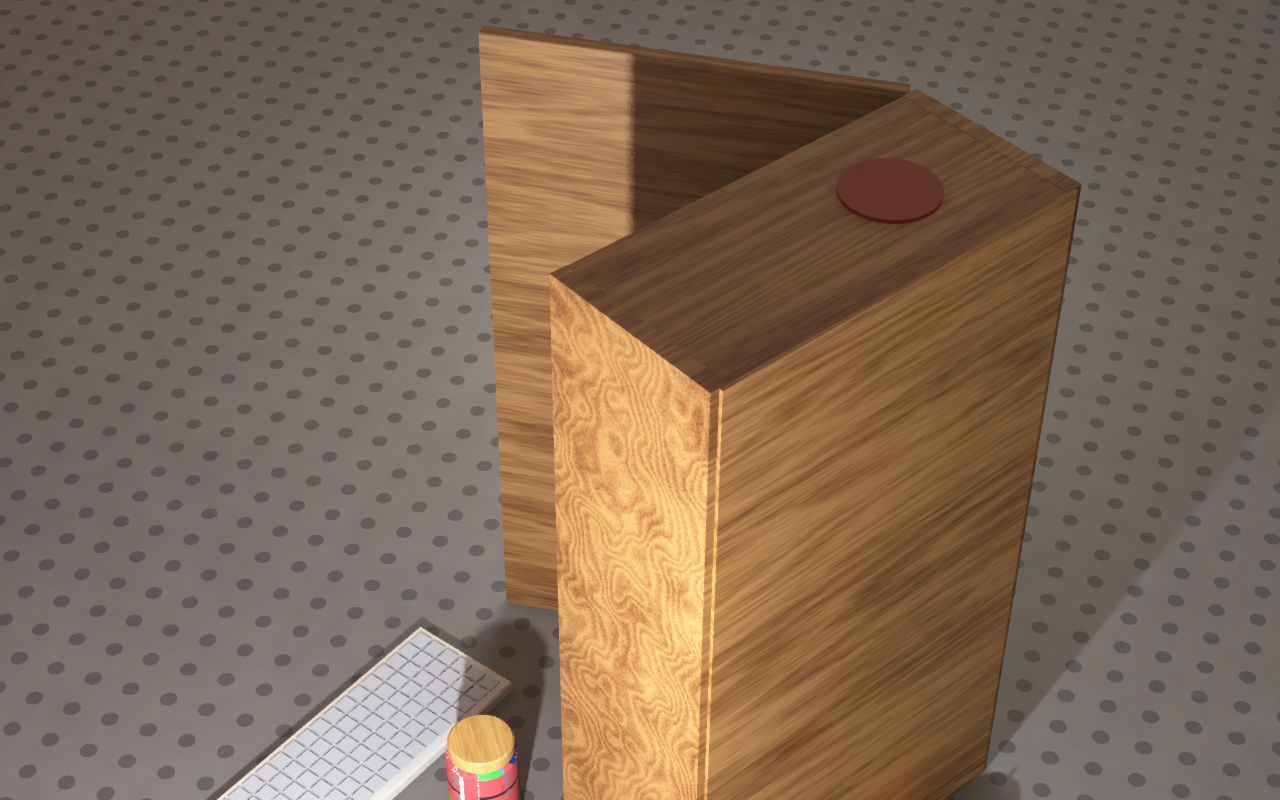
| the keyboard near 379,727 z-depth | 2.26 m |
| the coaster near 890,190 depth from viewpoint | 1.76 m |
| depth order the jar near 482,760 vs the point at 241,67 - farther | the point at 241,67 |
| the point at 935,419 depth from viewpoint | 1.80 m |
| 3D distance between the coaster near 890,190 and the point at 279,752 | 0.90 m |
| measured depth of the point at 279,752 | 2.23 m |
